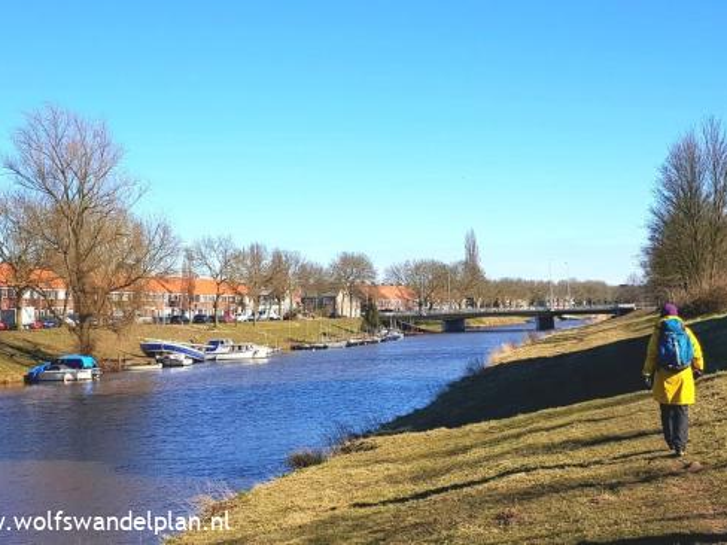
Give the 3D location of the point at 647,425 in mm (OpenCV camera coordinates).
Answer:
(4628, 2493, 13587)

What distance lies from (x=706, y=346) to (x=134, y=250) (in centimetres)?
5108

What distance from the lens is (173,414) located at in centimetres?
3602

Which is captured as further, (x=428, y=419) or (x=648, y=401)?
(x=428, y=419)

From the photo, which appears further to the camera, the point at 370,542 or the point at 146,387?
the point at 146,387

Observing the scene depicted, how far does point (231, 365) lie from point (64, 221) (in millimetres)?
19050

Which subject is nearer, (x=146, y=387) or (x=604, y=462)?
(x=604, y=462)

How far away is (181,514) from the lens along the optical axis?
54.5 ft

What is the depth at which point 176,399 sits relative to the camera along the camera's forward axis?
140 ft

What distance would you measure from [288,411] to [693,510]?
27.6 metres

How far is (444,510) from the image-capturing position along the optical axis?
10.4 meters

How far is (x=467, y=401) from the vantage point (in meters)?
27.5

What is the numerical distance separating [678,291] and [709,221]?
16.2ft

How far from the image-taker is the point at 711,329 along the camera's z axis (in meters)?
27.9

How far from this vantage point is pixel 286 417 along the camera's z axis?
32.7 meters

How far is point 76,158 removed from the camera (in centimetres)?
6299

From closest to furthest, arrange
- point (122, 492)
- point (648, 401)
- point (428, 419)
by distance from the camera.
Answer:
point (648, 401) < point (122, 492) < point (428, 419)

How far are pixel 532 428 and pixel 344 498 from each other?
476 centimetres

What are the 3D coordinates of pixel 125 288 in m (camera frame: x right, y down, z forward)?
(-18.23, 1.21, 66.22)

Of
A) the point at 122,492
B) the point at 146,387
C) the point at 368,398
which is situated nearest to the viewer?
the point at 122,492

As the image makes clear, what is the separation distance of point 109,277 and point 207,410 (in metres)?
30.9

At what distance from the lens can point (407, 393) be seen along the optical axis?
39914 millimetres

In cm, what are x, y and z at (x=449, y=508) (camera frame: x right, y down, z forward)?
(106, 293, 1046)
